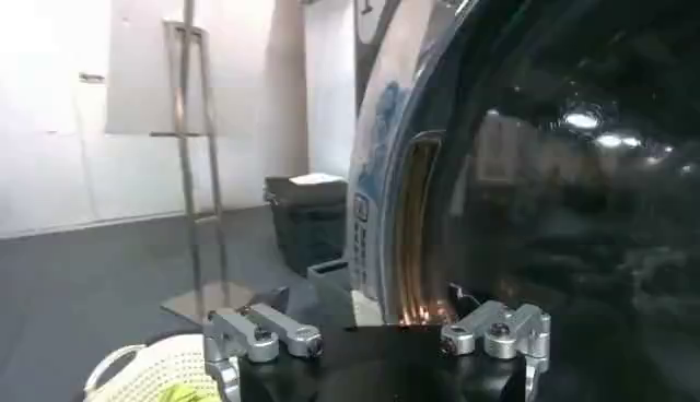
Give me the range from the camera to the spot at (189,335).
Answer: about 77.5 centimeters
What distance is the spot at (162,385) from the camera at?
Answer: about 76.1 centimeters
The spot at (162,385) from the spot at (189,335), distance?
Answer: about 11.4 centimeters
